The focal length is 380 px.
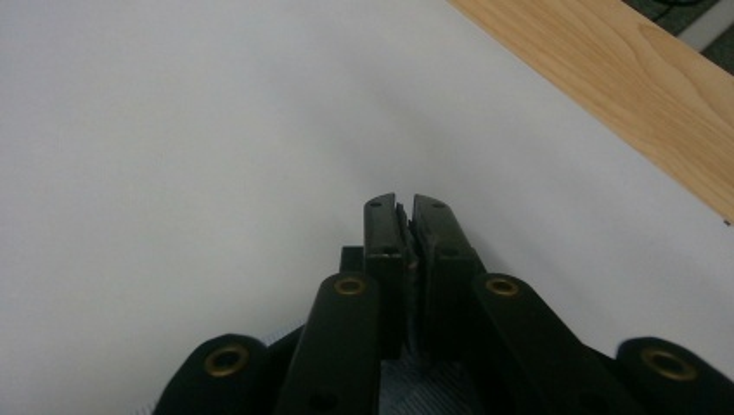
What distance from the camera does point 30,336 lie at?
0.397 feet

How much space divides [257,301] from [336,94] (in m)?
0.093

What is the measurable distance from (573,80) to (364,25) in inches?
4.36

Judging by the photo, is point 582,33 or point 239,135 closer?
point 239,135

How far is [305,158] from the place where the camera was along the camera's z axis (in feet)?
0.484

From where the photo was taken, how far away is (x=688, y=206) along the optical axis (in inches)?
5.83

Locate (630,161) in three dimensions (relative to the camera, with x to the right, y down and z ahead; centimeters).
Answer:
(10.9, -1.9, 15.4)

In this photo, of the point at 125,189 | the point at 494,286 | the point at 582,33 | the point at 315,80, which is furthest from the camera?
the point at 582,33

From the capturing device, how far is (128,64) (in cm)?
16.0

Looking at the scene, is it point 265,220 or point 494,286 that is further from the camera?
point 265,220

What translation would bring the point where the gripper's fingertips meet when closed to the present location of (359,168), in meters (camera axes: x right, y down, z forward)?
(-0.012, -0.022, 0.034)

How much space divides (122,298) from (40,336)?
43 millimetres

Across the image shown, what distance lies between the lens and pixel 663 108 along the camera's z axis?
189mm

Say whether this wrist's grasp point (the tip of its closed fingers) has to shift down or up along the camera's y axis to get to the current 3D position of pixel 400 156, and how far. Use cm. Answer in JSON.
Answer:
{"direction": "up", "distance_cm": 2.7}

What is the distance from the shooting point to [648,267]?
13.8cm

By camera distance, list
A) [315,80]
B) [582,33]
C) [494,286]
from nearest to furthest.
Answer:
[494,286]
[315,80]
[582,33]

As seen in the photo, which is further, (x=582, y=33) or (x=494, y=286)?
(x=582, y=33)

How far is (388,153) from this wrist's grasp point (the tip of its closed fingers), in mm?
47

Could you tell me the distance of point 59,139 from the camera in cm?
14.6

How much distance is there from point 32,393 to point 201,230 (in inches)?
2.69

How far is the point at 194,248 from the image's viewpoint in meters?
0.126

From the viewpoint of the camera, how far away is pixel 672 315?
131 mm

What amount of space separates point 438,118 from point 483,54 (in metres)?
0.042

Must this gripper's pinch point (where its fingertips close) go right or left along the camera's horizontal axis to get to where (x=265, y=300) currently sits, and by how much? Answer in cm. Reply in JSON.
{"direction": "left", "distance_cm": 3.7}

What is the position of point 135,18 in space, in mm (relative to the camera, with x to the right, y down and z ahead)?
(-104, -85, 169)

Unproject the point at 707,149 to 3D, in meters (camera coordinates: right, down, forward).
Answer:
(0.166, -0.028, 0.182)

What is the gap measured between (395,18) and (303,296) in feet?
0.448
